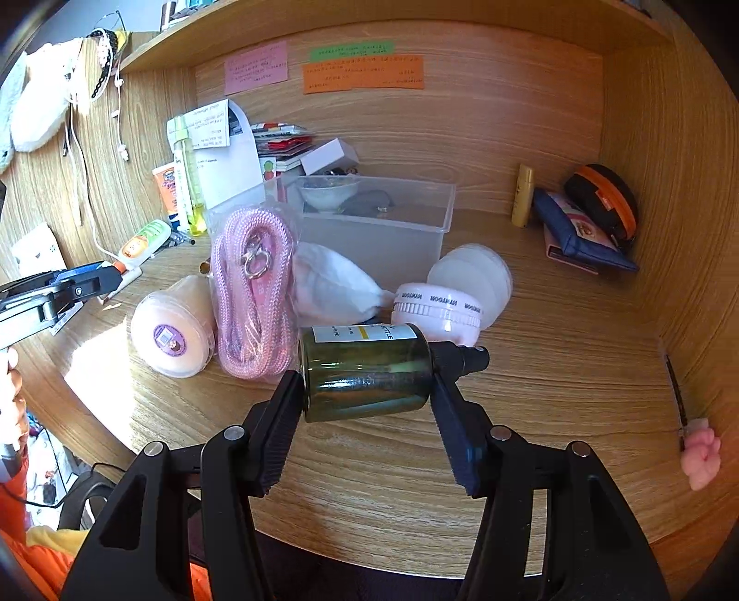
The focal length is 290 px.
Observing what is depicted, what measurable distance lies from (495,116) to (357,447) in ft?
1.57

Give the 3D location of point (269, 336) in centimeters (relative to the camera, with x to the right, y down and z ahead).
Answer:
(-5.5, 1.6, 15.7)

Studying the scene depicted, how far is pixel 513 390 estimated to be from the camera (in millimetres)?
171

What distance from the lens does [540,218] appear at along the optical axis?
352 mm

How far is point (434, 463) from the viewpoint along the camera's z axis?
13.8cm

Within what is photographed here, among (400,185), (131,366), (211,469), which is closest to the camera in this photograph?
(211,469)

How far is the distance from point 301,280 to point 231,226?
61mm

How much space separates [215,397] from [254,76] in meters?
0.55

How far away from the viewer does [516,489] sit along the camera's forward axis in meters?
0.05

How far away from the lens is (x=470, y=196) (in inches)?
17.32

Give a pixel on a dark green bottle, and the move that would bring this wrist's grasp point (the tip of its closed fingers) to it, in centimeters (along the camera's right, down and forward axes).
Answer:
(365, 372), offset (-0.1, -1.3, -2.6)

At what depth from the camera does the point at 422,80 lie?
341 millimetres

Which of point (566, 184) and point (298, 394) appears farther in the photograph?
point (566, 184)

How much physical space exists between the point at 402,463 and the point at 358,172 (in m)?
0.46

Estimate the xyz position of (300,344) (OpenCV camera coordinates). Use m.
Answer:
(-0.024, 0.014, 0.107)

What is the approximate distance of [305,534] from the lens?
4.19 inches

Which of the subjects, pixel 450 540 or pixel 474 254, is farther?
pixel 474 254

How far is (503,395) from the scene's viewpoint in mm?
169
